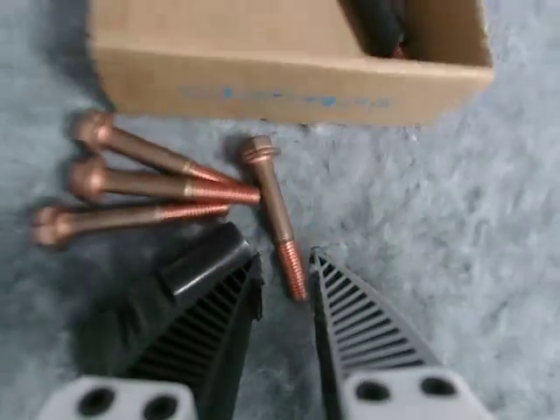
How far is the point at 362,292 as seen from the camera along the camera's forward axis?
0.10 m

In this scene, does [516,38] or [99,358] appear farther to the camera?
[516,38]

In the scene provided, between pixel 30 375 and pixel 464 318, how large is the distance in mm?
185

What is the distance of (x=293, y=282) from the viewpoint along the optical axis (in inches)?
6.65

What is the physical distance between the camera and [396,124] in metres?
0.20

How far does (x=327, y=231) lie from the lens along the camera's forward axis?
0.18 m

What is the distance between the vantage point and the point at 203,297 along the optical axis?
111mm

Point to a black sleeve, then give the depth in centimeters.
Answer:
(206,254), 15.6 centimeters

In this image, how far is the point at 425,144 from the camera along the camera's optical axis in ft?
0.67

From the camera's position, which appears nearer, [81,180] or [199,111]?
[81,180]

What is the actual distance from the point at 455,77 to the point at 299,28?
0.284ft

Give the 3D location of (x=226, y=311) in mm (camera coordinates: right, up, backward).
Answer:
(-15, -27, -109)

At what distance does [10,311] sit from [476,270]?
20.4 cm

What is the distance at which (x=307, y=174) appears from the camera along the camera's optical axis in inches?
7.37

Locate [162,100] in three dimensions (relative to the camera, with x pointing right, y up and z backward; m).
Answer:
(-0.048, 0.046, -0.161)

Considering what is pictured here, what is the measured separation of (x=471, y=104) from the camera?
0.708 feet

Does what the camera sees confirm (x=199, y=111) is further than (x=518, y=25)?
No

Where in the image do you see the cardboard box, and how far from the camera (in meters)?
(262, 78), 0.147 meters

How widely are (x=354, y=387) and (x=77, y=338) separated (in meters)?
0.11
